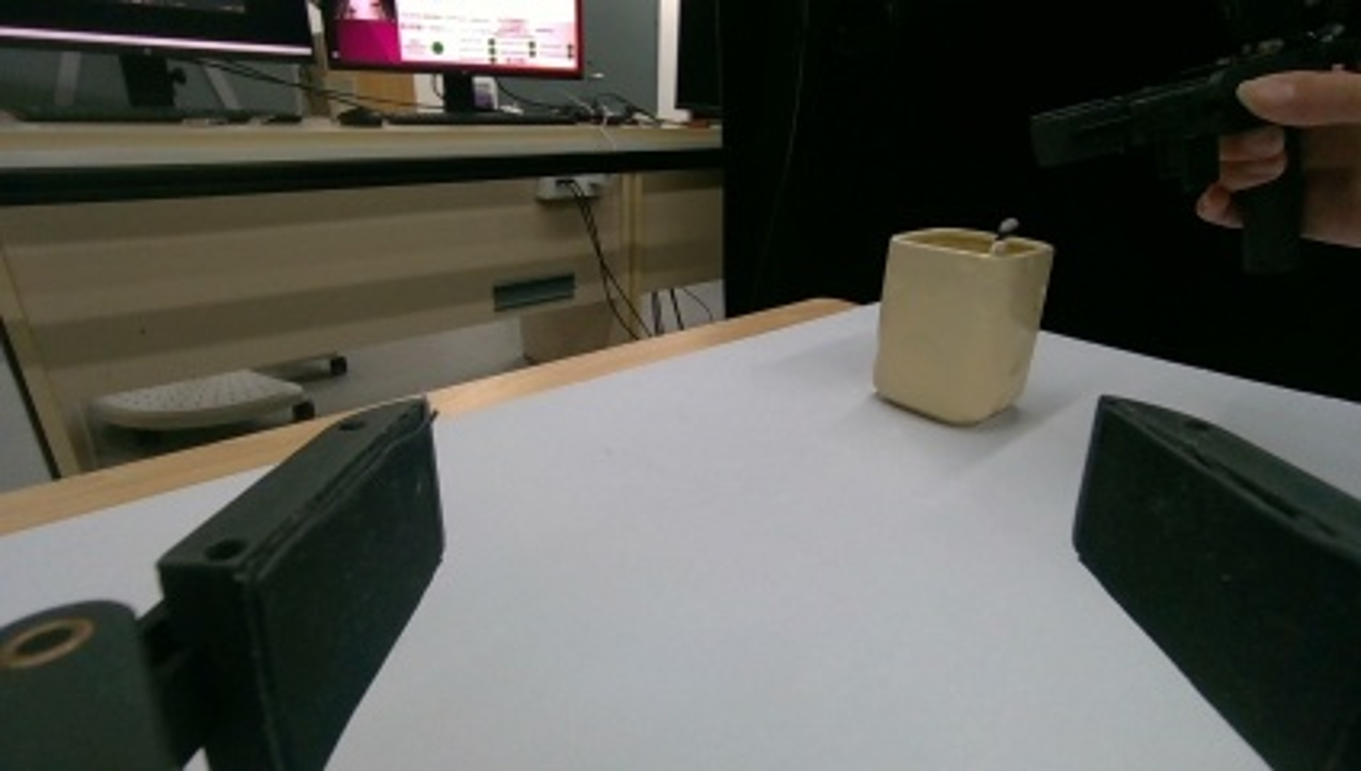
Operator: Would a 0.04 metres slot accommodate the cup widthwise?
A) No
B) Yes
Robot: A
Operator: Range to the cup?
A) 0.215 metres
B) 0.401 metres
Robot: B
